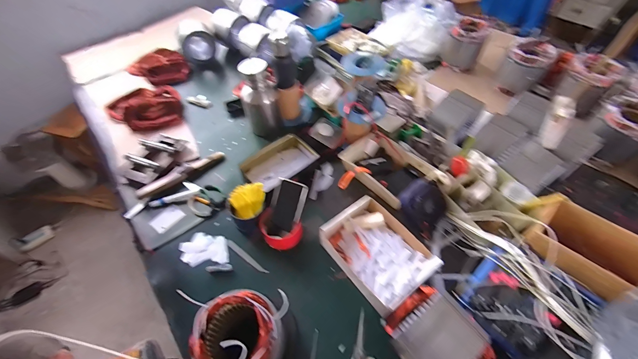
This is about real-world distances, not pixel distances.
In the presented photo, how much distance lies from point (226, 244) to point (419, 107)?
31.78 inches

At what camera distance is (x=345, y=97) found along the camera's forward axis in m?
0.91

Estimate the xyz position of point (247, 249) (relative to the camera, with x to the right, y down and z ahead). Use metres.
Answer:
(-0.198, 0.192, 0.765)

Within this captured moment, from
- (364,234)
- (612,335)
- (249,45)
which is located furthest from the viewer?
(249,45)

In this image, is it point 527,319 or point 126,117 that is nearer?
point 527,319

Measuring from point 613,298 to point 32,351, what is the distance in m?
0.89

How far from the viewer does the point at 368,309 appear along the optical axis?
640 mm

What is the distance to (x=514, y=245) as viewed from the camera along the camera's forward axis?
644 mm

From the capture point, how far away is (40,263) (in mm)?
1565

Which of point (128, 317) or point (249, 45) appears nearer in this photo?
point (249, 45)

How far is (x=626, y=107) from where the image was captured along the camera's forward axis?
837mm

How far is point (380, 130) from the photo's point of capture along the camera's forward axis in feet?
3.07

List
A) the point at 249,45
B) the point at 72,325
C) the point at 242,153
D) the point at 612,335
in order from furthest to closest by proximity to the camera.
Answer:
the point at 72,325 → the point at 249,45 → the point at 242,153 → the point at 612,335

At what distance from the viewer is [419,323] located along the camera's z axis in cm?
51.2

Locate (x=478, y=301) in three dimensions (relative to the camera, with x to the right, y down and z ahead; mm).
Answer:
(331, 254, 579)

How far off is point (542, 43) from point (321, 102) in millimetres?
880

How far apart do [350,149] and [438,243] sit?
37.9cm

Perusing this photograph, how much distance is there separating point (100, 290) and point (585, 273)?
194.7cm

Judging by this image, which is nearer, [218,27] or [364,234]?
[364,234]

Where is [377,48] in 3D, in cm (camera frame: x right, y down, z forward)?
(25.1, -56.2, 119.2)

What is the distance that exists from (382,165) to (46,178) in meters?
2.21

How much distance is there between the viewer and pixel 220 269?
0.71 metres

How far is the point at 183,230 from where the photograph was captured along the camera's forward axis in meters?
0.78
